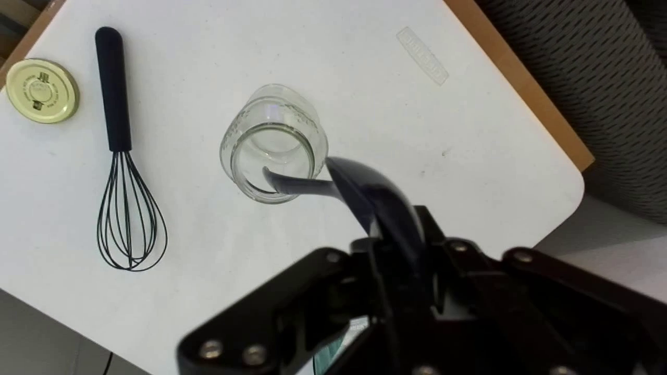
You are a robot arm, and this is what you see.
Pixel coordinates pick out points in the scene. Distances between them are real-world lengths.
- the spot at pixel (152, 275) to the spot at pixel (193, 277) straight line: 5.0 centimeters
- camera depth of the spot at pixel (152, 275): 49.2 centimeters
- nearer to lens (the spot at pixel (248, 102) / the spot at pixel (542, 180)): the spot at pixel (248, 102)
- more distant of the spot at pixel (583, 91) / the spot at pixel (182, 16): the spot at pixel (583, 91)
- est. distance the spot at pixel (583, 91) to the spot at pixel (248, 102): 45.4 centimeters
